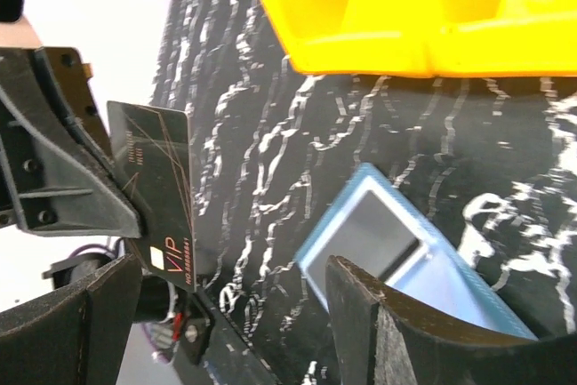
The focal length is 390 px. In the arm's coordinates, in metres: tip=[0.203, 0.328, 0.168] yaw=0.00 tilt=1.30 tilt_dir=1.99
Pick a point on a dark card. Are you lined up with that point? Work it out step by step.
Dark card: at (148, 128)
Spot straight below the gripper: (429, 272)
Offset right in the image ≈ -0.024 m
Offset up in the image ≈ 0.059 m
Image right, in the arm's axes = (cos(yaw), sin(yaw)) = (cos(0.00), sin(0.00)) = (1.000, 0.000)
Image up, in the arm's axes = (-sin(yaw), cos(yaw)) = (0.000, 1.000)
Move = offset right * image right + offset up * image up = -0.024 * (1.000, 0.000) + 0.059 * (0.000, 1.000) = (-0.024, 0.059) m
Goal = tip + move = (0.203, 0.328) + (-0.024, 0.059) = (0.179, 0.387) m
Distance to move = sqrt((-0.024)^2 + 0.059^2) = 0.064 m
Lined up (within 0.02 m)? 0.064 >= 0.02, so no
